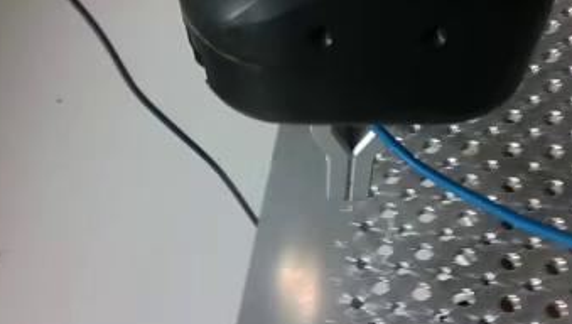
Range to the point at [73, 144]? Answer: About 1231 mm from the camera.
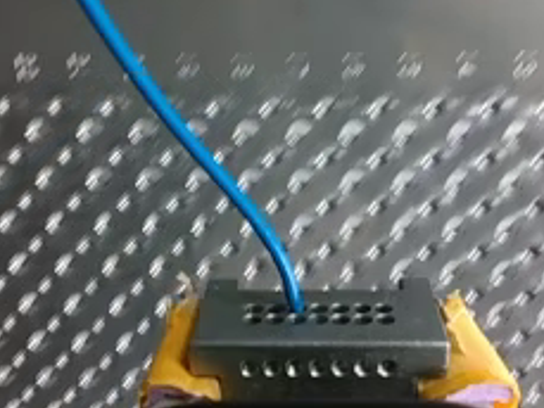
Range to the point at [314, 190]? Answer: About 276 mm from the camera.
